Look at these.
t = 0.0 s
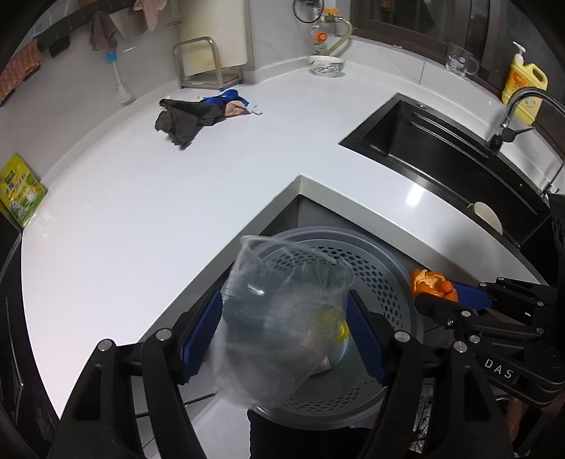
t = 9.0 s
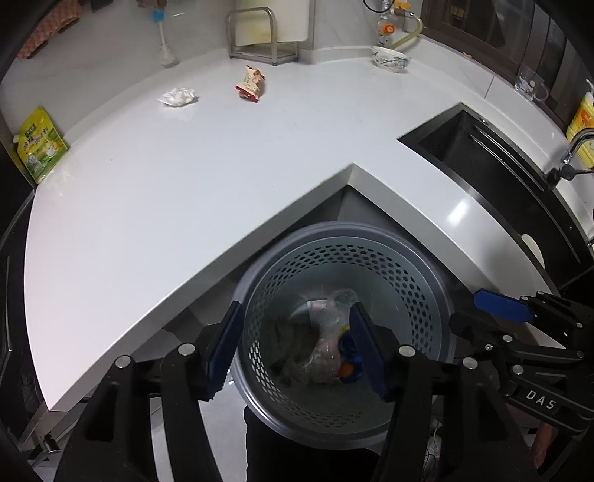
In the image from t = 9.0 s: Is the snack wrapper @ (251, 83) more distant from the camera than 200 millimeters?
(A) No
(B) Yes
B
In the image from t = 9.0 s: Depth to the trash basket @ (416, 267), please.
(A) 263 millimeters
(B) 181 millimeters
A
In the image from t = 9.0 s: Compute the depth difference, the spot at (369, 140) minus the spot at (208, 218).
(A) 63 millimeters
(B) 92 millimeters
A
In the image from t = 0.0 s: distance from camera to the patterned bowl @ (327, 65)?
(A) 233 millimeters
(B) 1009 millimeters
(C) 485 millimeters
C
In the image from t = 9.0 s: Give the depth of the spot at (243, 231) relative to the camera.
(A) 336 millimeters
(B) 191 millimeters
B
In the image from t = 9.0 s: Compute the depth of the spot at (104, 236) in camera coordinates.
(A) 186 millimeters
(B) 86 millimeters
A
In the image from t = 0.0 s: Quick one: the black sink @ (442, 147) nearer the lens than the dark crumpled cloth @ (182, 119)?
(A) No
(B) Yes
A
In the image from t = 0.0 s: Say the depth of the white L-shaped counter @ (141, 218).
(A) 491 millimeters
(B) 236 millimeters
B
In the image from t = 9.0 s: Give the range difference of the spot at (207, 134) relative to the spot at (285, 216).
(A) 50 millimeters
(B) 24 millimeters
A
